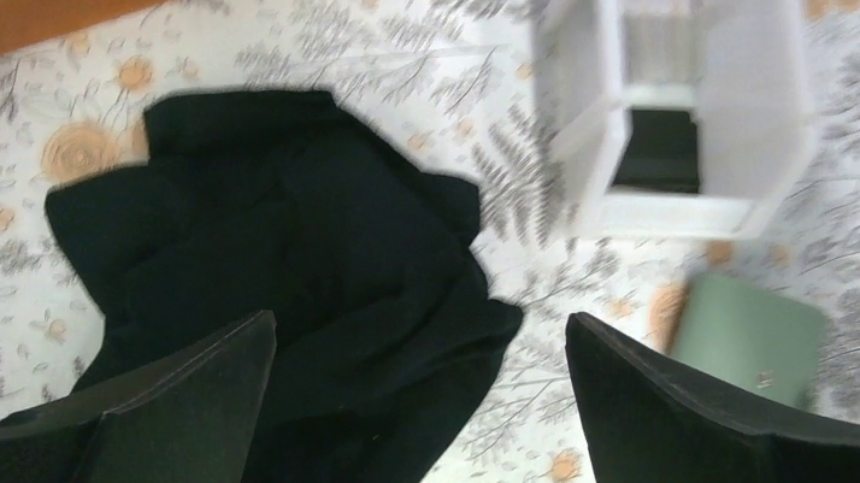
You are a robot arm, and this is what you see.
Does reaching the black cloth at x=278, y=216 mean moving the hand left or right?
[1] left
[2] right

1

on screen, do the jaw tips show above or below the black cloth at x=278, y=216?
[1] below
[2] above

1

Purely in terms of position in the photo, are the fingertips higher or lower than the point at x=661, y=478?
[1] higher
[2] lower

1

